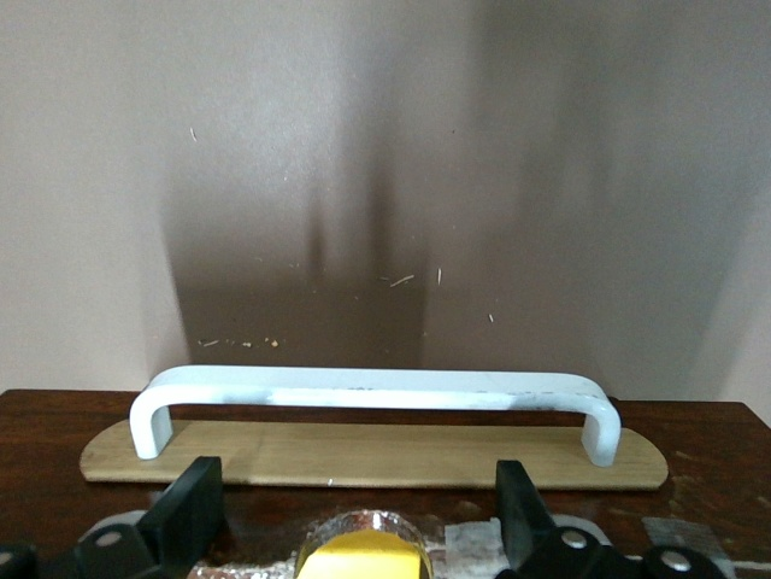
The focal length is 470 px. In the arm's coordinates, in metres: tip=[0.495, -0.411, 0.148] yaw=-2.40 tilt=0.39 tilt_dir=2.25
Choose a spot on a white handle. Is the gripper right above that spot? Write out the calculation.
White handle: pixel (186, 385)
Where the gripper would land: (359, 471)
Offset right in the picture ≈ -0.069 m
Offset up in the picture ≈ 0.018 m
Picture right, in the arm's axes = (cos(yaw), sin(yaw)) = (cos(-2.40), sin(-2.40)) = (-0.737, -0.675)
Picture up, in the arm's axes = (-sin(yaw), cos(yaw)) = (0.675, -0.737)
Move = offset right × picture right + offset up × picture up = -0.069 × (-0.737, -0.675) + 0.018 × (0.675, -0.737) = (0.063, 0.033) m
New position = tip + move = (0.495, -0.411) + (0.063, 0.033) = (0.558, -0.378) m
Length of the move = √(0.063² + 0.033²) = 0.071 m
Lined up (within 0.02 m)? 0.071 ≥ 0.02, so no
